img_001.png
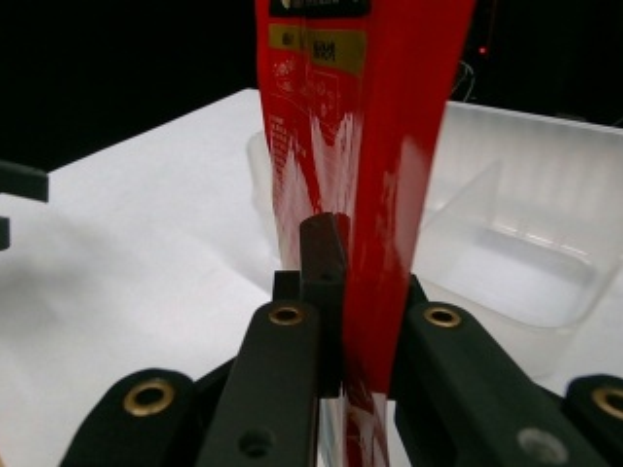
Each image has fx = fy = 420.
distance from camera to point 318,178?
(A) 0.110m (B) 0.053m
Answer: (A)
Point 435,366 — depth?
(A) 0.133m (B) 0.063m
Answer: (B)
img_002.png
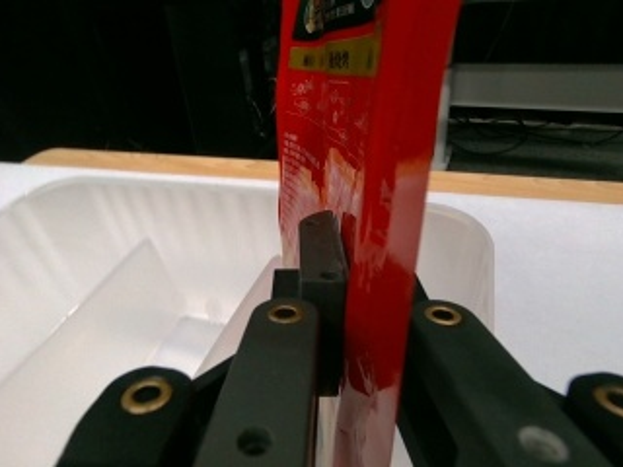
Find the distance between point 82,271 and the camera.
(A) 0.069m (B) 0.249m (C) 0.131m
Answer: (B)
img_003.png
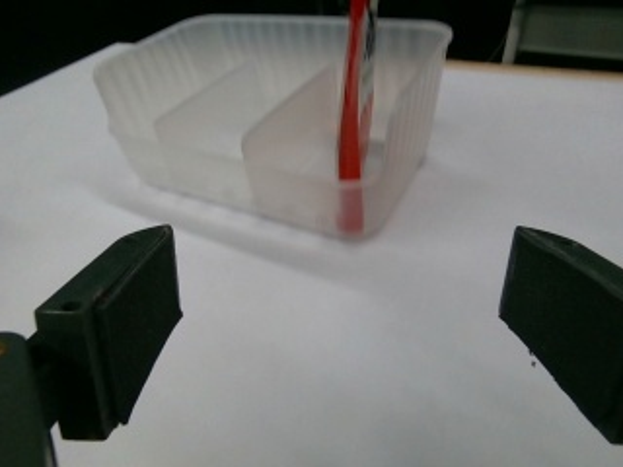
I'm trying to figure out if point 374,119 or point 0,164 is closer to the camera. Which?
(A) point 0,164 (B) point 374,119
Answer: (B)
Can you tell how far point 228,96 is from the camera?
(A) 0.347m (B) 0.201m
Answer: (A)
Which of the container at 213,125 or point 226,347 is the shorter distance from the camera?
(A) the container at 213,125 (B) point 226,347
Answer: (B)
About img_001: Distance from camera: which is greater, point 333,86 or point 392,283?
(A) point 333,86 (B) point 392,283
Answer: (A)
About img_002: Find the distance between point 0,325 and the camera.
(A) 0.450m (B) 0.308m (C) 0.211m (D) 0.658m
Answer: (C)
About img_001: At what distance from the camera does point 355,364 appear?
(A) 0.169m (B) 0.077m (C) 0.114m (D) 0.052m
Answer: (B)
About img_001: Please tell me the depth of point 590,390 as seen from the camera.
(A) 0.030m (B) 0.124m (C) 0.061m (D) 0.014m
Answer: (C)
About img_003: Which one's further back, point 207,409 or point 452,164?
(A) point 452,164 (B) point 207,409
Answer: (A)
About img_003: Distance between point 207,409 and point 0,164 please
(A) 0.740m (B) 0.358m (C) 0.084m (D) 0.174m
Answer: (B)
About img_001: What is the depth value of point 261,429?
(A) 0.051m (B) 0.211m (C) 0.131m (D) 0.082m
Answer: (A)
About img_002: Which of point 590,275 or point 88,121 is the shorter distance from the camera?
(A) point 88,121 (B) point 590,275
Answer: (B)
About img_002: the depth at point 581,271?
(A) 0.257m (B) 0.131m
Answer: (A)
